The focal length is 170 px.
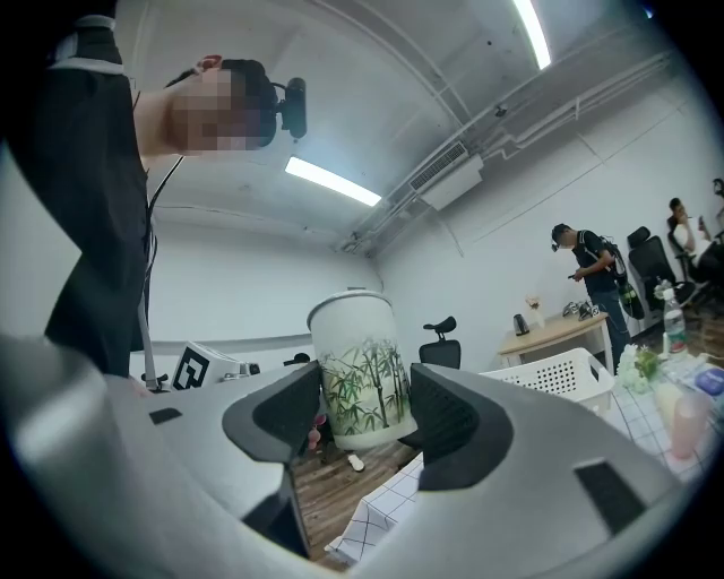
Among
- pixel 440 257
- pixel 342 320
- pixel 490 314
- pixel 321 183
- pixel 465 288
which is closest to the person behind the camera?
pixel 342 320

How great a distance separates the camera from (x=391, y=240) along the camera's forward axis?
3.601 metres

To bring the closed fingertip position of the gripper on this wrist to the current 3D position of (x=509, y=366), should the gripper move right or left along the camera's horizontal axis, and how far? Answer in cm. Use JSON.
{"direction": "right", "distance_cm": 128.6}

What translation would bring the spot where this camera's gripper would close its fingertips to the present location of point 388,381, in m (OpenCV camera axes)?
(0.020, -0.002, -0.023)

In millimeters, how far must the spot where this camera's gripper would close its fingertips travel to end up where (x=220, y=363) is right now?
190

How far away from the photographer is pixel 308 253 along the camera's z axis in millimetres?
2969

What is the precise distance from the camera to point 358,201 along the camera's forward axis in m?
2.723

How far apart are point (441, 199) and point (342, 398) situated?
2.942 metres

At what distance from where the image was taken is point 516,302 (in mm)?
1867

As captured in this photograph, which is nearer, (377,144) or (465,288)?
(377,144)

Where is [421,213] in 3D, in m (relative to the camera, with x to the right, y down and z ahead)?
(1.063, -1.369, 2.996)

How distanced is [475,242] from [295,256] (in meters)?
2.927

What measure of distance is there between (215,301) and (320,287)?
1596mm

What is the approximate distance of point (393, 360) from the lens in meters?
0.090

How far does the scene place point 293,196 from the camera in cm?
225.4

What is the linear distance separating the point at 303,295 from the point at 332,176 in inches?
68.88

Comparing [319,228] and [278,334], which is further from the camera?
[319,228]

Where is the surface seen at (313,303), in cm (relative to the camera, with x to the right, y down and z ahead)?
(-81.6, 28.5, 267.1)

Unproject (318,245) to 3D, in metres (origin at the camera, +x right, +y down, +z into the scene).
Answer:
(-0.892, -0.769, 3.185)

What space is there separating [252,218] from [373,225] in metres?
2.103

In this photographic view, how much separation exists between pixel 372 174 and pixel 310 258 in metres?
1.740

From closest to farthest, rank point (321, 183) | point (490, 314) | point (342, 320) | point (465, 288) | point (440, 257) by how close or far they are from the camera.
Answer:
point (342, 320), point (321, 183), point (490, 314), point (465, 288), point (440, 257)

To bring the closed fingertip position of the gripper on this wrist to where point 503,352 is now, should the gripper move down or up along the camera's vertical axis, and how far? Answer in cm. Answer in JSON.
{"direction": "down", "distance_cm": 53.4}

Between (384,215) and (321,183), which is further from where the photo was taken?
(384,215)

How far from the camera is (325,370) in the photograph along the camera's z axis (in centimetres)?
9.0

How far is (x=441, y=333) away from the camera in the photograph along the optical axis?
57.69 inches

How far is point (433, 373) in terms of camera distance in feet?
0.244
